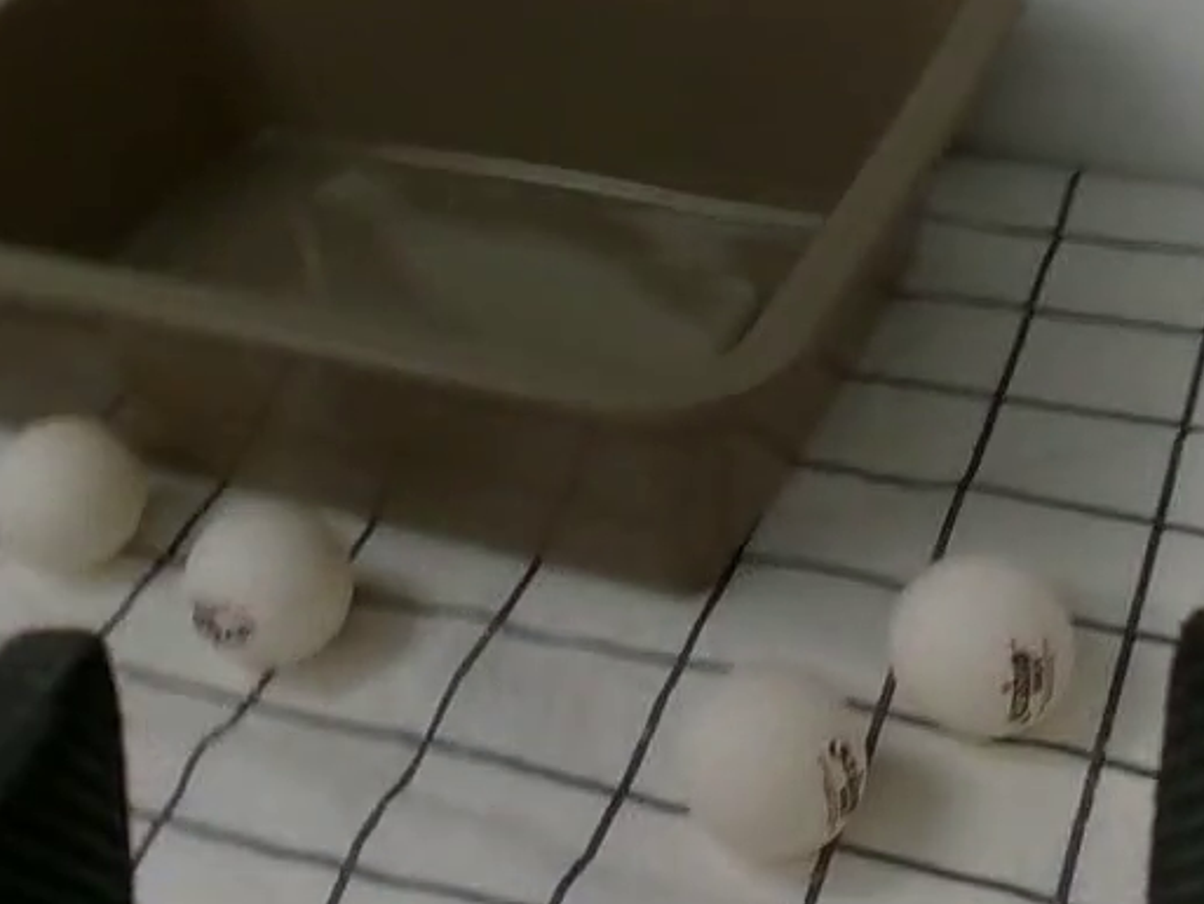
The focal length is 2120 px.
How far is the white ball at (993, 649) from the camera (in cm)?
46.3
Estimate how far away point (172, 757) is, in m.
0.51
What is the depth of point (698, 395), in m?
0.45
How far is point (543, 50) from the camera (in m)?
0.67
